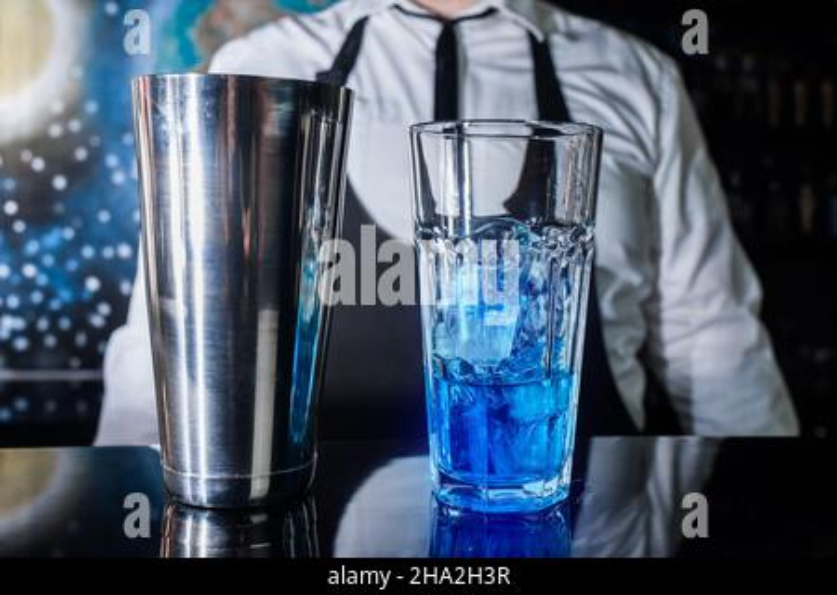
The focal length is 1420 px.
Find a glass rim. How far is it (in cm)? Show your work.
Position in the image: (504, 129)
Edges: (410, 129), (601, 131)
Apparent span = sqrt((601 - 410)**2 + (131 - 129)**2) = 191 px
Actual span ~ 7.6 cm
Distance = focal length * actual span / apparent span = 1420 * 7.6 / 191 = 56.5 cm
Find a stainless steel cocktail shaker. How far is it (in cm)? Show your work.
Position in the image: (237, 276)
Edges: (233, 506), (240, 79)
Apparent span = sqrt((240 - 233)**2 + (506 - 79)**2) = 427 px
Actual span ~ 16.9 cm
Distance = focal length * actual span / apparent span = 1420 * 16.9 / 427 = 56.2 cm
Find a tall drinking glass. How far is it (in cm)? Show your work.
Position in the image: (504, 304)
Edges: (501, 508), (504, 121)
Apparent span = sqrt((504 - 501)**2 + (508 - 121)**2) = 387 px
Actual span ~ 15.3 cm
Distance = focal length * actual span / apparent span = 1420 * 15.3 / 387 = 56.1 cm
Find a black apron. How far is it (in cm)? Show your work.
Position in the image: (397, 330)
Edges: (367, 17), (423, 426)
Apparent span = sqrt((423 - 367)**2 + (426 - 17)**2) = 413 px
Actual span ~ 37.7 cm
Distance = focal length * actual span / apparent span = 1420 * 37.7 / 413 = 129.6 cm
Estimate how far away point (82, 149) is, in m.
1.884
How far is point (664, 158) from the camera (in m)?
1.402
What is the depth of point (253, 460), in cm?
56.3
